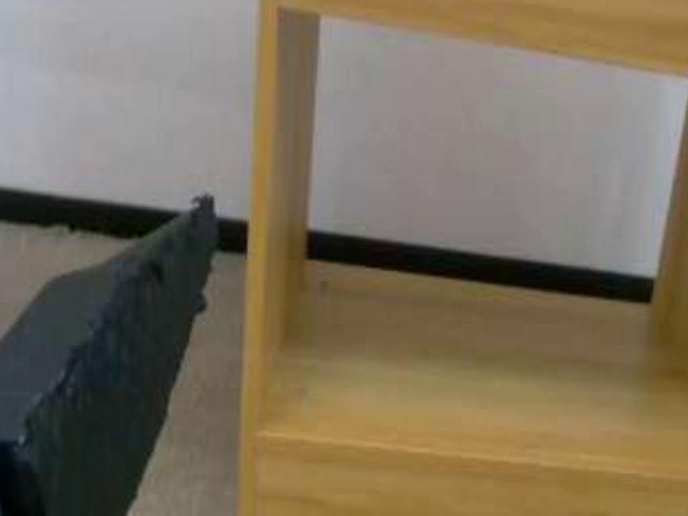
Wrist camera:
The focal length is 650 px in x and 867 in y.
Q: Tell me the distance from the camera to the point at (211,154). Answer in m. A rough figure will do. Digits only.
A: 1.13
Q: distance from the point at (660,480) to the point at (158,7)? Answer in m. A rough figure will do. Digits only.
A: 0.90
Q: Taking 2 m as the threshold, is the point at (231,32) beyond it from the camera?
A: no
